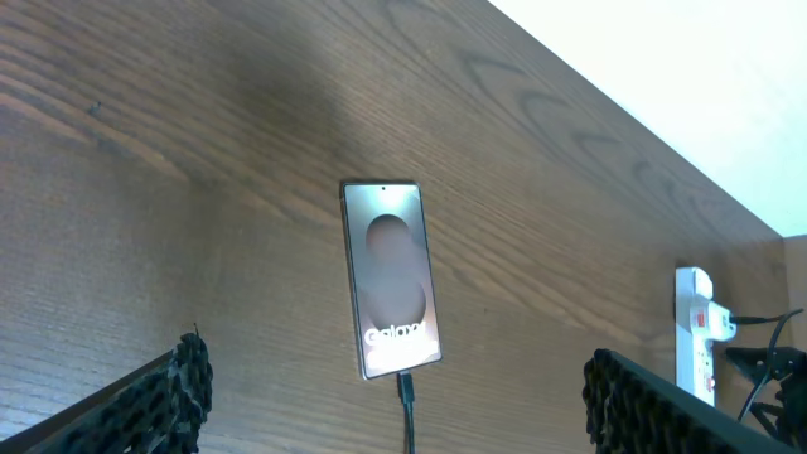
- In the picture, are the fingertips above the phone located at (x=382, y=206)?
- No
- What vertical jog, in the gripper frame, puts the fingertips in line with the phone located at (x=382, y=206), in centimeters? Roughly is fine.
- Down 7 centimeters
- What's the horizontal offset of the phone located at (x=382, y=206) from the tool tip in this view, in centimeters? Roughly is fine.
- Left 2 centimeters
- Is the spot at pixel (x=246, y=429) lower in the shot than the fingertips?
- Yes
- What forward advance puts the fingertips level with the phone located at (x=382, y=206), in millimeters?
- 261 millimeters
